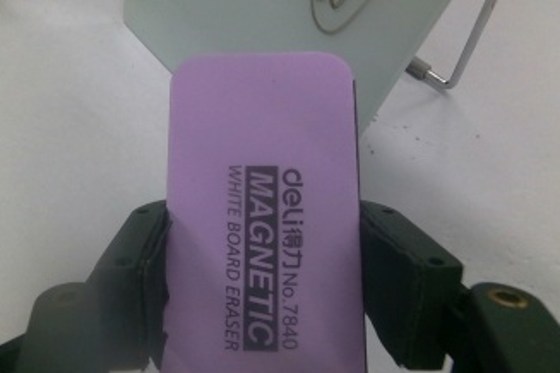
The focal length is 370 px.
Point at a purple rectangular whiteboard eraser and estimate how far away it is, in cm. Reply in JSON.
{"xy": [266, 348], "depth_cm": 7.9}
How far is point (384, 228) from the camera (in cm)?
7.9
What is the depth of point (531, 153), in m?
0.21
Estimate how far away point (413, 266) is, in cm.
6.7
